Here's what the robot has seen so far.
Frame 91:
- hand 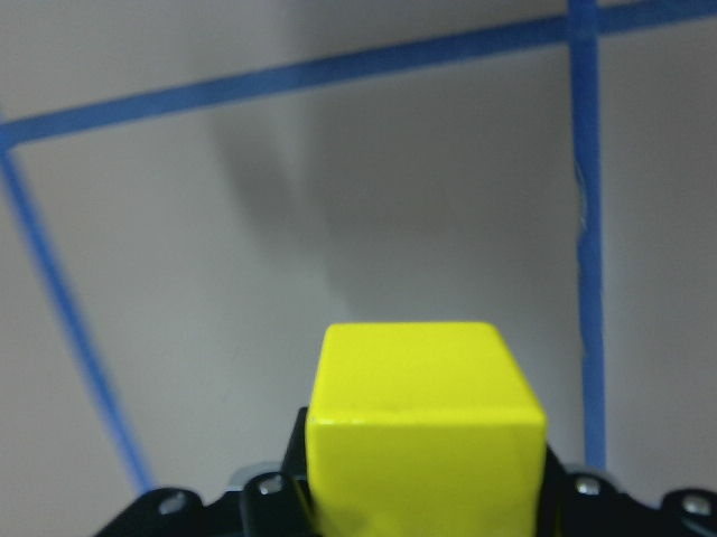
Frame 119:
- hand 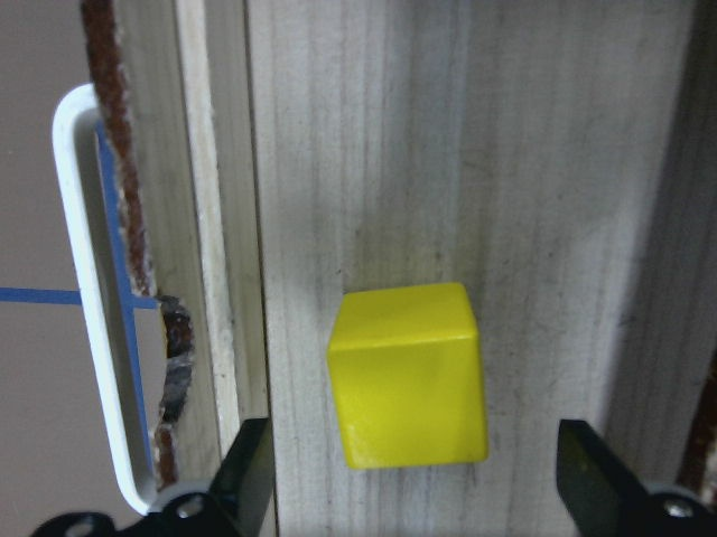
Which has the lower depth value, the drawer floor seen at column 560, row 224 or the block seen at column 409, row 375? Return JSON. {"value": "block"}
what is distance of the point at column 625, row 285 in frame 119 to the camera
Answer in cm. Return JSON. {"value_cm": 21.3}
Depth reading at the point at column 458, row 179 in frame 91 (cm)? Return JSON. {"value_cm": 22.0}
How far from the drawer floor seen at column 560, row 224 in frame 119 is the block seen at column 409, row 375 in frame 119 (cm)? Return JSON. {"value_cm": 8.9}
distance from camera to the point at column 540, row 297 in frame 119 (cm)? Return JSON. {"value_cm": 21.6}
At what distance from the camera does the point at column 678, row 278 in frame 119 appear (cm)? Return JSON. {"value_cm": 21.1}
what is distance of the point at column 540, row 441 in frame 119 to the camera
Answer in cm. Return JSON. {"value_cm": 23.8}
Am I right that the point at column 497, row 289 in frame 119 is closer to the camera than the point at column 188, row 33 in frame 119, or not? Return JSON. {"value": false}
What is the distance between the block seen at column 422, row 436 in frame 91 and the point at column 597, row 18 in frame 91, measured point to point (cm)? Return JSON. {"value_cm": 17.0}
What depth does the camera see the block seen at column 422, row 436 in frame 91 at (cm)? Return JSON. {"value_cm": 11.0}
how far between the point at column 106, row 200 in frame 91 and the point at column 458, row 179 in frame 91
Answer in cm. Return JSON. {"value_cm": 15.4}
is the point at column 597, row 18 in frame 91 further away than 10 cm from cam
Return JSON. {"value": true}
